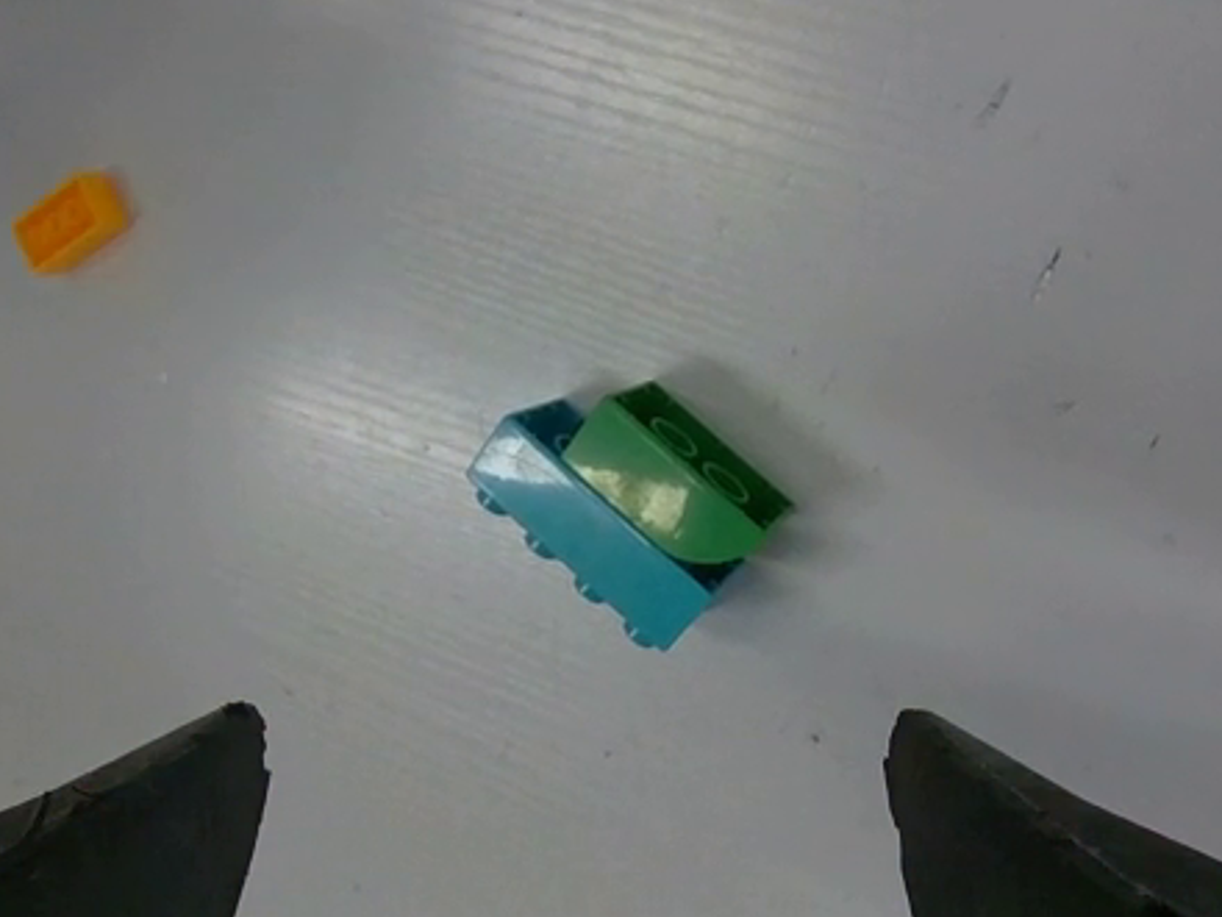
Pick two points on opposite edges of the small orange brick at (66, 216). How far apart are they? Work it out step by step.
Physical size ≈ 1.9 cm
Edge pixels: (51, 196), (93, 252)
Apparent size = sqrt((93 - 51)^2 + (252 - 196)^2) = 70 px
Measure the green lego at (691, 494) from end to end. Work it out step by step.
Physical size ≈ 4.7 cm
Edge pixels: (595, 410), (754, 550)
Apparent size = sqrt((754 - 595)^2 + (550 - 410)^2) = 212 px
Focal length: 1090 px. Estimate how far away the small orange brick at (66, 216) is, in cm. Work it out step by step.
Distance = focal length * physical size / apparent size = 1090 * 1.9 / 70 = 29.6 cm
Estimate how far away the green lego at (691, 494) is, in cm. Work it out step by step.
Distance = focal length * physical size / apparent size = 1090 * 4.7 / 212 = 24.2 cm
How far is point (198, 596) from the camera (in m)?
0.339
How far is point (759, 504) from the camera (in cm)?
24.9
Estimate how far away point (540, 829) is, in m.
0.318
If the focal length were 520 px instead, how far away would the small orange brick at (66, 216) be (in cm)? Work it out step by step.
Distance = focal length * physical size / apparent size = 520 * 1.9 / 70 = 14.1 cm
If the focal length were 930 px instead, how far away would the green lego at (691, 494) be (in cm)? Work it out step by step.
Distance = focal length * physical size / apparent size = 930 * 4.7 / 212 = 20.6 cm
